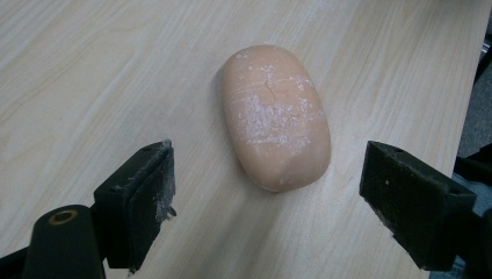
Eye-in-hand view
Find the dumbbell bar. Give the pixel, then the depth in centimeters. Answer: not visible
